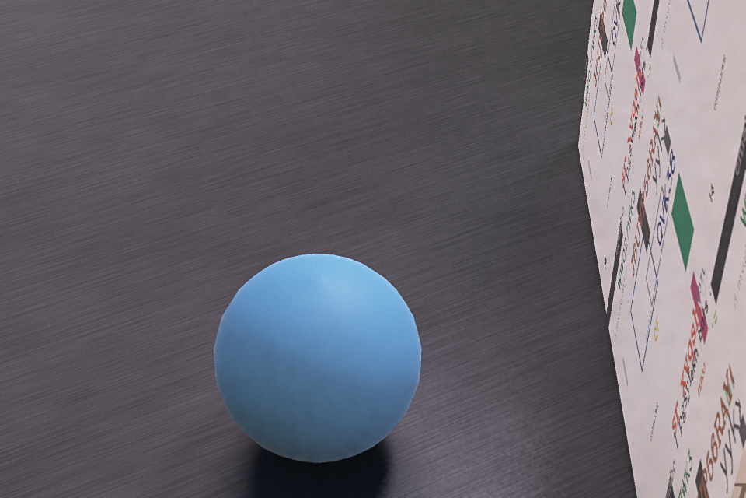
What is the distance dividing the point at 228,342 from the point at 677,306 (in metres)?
0.136

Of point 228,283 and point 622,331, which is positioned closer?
point 622,331

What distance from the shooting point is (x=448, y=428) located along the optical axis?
0.459 m

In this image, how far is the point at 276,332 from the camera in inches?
16.04

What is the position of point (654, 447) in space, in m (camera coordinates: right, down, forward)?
(0.085, 0.059, 0.408)

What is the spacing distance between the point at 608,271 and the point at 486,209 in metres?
0.071

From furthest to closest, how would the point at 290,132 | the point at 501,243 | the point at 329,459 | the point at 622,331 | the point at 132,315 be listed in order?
1. the point at 290,132
2. the point at 501,243
3. the point at 132,315
4. the point at 622,331
5. the point at 329,459

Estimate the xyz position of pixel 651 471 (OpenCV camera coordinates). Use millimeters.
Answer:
(85, 68, 412)

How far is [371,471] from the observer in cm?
44.4

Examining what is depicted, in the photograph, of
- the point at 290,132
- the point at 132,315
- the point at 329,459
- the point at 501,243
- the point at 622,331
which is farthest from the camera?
the point at 290,132

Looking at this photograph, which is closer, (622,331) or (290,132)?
(622,331)

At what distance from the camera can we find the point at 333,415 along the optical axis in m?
0.408

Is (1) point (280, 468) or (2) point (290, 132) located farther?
(2) point (290, 132)

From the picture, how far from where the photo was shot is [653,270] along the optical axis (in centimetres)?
41.6

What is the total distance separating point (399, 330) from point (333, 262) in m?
0.030

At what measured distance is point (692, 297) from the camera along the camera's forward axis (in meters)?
0.361

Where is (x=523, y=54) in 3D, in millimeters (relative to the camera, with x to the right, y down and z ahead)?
(72, -93, 654)

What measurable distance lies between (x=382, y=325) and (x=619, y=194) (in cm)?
11.6

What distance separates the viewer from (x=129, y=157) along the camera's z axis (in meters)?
0.584

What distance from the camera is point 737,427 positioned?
0.312 m

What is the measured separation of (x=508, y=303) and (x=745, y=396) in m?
0.208

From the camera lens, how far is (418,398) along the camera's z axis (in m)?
0.471

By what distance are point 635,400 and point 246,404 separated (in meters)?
0.127
